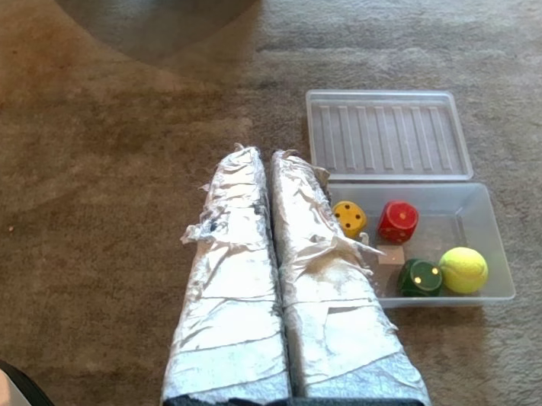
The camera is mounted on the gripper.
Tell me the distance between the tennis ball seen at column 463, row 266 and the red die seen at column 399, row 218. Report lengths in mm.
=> roughly 112 millimeters
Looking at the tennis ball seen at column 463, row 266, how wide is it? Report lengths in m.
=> I'd say 0.063 meters.
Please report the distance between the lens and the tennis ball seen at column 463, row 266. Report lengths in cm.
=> It's about 71.1 centimeters away.
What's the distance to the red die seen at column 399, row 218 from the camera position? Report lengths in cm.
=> 74.9 centimeters, roughly.
